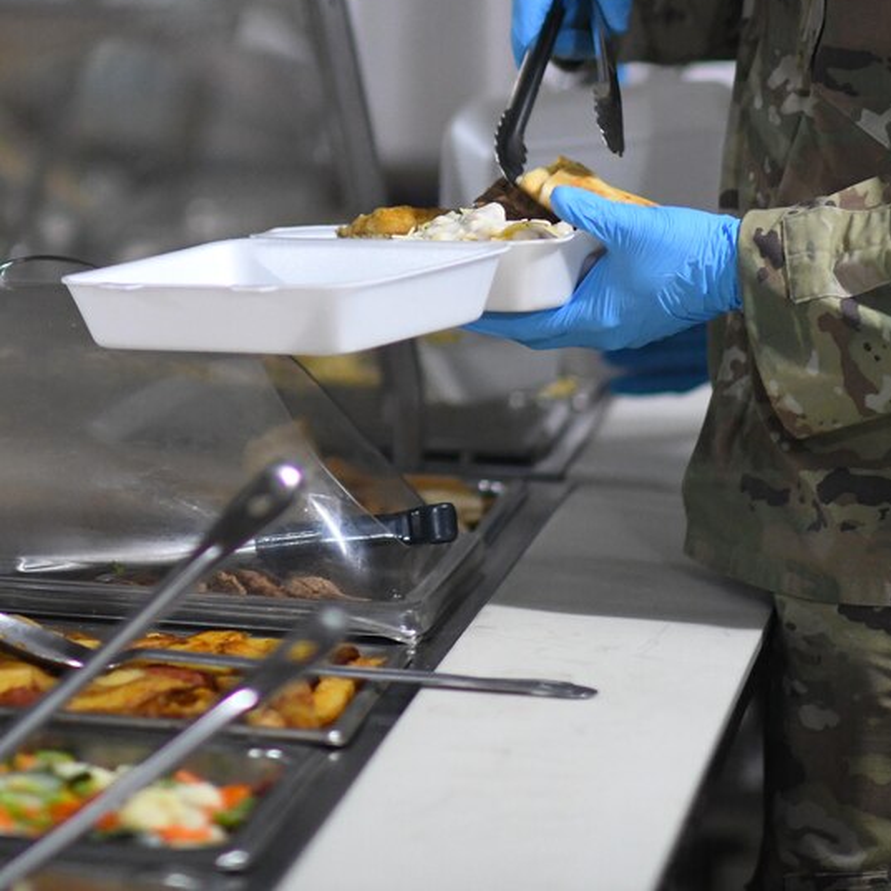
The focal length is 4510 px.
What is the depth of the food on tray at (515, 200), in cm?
230.1
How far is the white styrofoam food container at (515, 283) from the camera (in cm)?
225.2
